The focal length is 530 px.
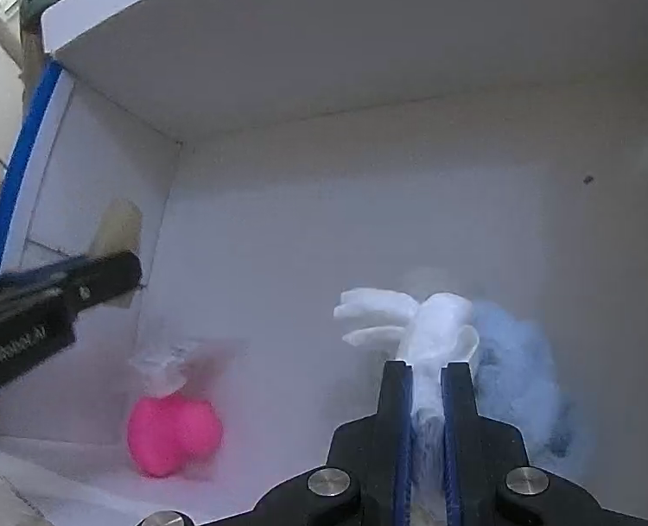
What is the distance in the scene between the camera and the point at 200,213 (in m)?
0.341

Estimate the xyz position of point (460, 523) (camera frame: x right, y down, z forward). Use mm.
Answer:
(19, 41, 73)

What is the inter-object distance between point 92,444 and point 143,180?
0.178 meters

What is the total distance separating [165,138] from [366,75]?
0.174 m

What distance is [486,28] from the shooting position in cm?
20.8

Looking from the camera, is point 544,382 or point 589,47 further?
point 589,47

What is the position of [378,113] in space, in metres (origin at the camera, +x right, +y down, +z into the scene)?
(0.028, -0.083, 0.286)

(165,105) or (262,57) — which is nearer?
(262,57)

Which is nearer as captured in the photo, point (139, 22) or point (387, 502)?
point (387, 502)

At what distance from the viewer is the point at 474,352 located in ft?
0.478

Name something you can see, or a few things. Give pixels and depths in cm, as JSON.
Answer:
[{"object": "white glove-like toy", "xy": [422, 332], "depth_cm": 14.8}]

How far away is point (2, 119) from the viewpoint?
2300 mm

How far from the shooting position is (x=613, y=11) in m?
0.176

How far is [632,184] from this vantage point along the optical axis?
19.7 cm

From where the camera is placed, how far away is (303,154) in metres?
0.306

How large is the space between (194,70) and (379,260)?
0.150 m

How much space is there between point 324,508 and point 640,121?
215 mm

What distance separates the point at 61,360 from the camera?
0.292 m
